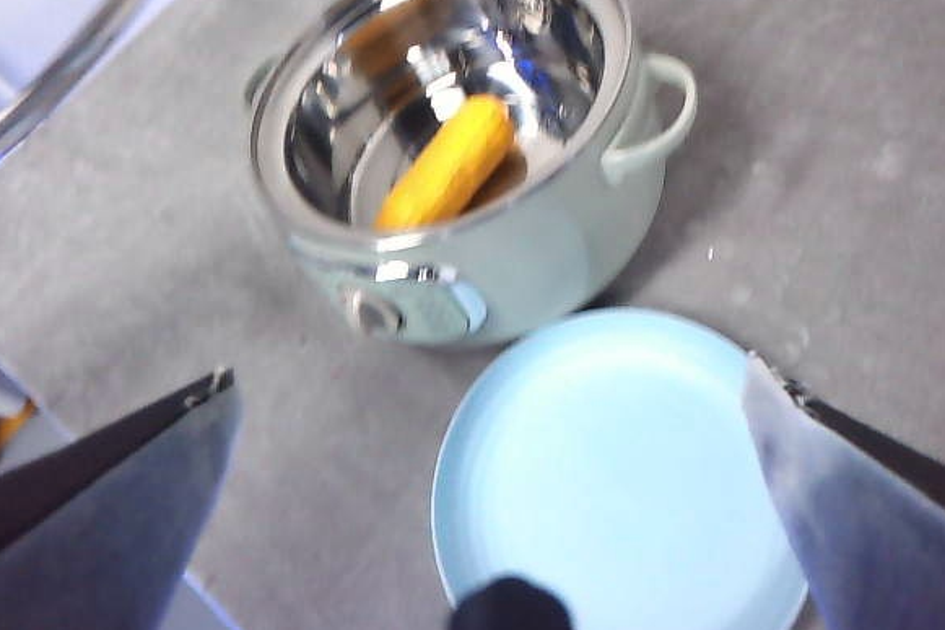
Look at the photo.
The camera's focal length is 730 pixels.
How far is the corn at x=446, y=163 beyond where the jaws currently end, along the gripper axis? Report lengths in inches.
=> 12.9 inches
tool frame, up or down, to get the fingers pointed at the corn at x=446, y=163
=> down
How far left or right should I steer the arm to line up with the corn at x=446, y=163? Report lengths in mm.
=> left 32 millimeters
